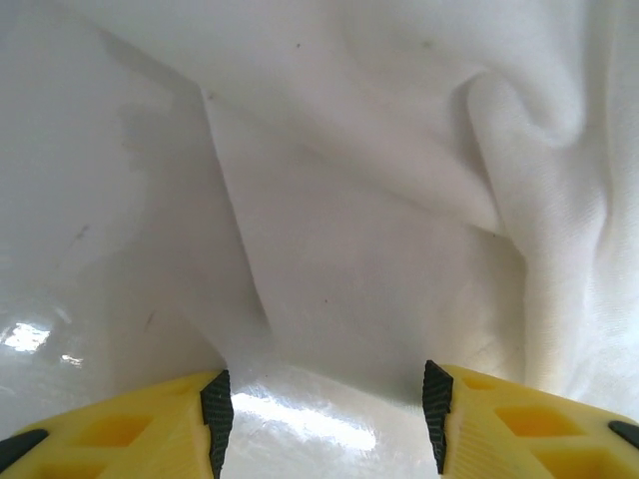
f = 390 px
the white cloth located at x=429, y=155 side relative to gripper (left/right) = right
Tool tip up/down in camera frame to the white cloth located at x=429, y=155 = up
